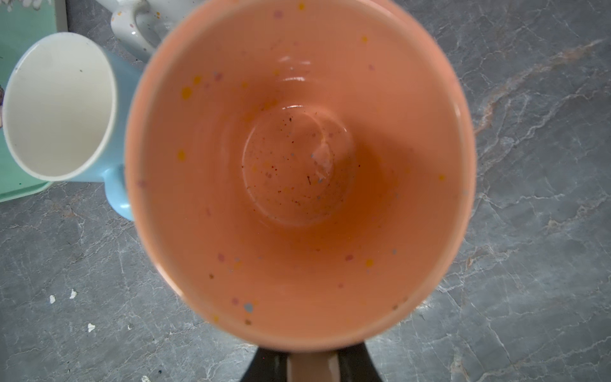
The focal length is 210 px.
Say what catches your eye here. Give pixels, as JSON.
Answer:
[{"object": "peach mug", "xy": [298, 166]}]

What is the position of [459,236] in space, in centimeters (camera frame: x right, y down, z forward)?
(4.1, 1.4, 6.1)

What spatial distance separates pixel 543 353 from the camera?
17.2cm

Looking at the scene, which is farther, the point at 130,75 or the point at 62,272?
the point at 62,272

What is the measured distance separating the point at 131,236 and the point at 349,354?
271 millimetres

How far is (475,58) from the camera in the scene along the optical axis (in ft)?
0.62

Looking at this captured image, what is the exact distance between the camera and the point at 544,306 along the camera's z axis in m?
0.17

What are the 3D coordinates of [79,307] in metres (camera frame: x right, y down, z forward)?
(-0.261, 0.130, 0.241)

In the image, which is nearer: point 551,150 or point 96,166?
point 96,166

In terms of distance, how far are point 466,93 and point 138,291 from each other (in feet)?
1.22

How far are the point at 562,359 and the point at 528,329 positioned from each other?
0.100ft

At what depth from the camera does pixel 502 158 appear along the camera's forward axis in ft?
0.60

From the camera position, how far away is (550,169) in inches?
6.95

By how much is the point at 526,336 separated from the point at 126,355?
0.38m

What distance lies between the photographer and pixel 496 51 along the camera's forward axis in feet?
0.61

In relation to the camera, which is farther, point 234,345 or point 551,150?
point 234,345

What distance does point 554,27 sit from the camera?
0.18 meters

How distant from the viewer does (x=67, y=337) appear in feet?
0.79
